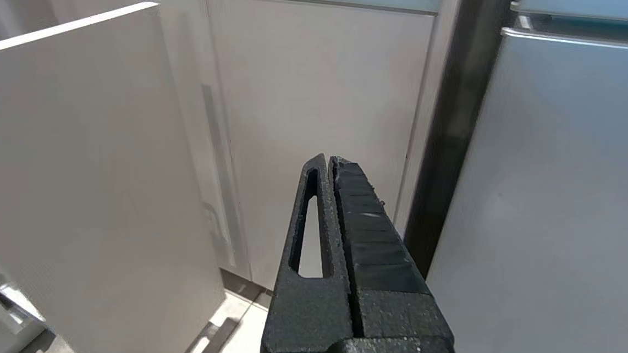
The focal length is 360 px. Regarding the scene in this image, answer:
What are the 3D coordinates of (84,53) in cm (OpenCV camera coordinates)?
(-24.7, -13.2, 37.1)

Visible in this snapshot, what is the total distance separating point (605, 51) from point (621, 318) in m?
0.300

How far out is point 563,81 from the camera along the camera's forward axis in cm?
29.7

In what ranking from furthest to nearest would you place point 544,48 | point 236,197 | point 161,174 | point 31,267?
point 236,197
point 161,174
point 31,267
point 544,48

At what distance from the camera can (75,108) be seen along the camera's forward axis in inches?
14.89

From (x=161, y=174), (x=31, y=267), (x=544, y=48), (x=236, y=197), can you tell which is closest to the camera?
(x=544, y=48)

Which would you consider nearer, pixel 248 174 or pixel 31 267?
pixel 31 267

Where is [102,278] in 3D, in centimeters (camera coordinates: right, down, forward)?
(-29.6, 14.3, 47.9)

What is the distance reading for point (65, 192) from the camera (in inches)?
15.55

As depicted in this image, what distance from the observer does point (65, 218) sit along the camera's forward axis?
404mm

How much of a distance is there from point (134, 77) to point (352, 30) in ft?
0.909

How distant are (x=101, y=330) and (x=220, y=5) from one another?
50.2 cm

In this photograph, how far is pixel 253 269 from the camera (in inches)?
33.48

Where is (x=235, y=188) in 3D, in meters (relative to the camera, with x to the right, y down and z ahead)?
(-0.158, 0.025, 0.702)

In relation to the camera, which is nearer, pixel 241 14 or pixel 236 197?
pixel 241 14

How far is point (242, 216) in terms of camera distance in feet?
2.443

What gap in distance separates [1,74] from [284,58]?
311 millimetres

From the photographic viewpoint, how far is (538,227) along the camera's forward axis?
0.376 meters

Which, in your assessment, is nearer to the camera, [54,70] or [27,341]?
[54,70]

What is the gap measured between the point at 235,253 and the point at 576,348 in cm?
65.6

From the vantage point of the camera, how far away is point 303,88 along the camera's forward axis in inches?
19.96

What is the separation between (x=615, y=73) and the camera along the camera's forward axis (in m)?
0.279

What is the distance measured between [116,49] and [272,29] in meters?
0.195
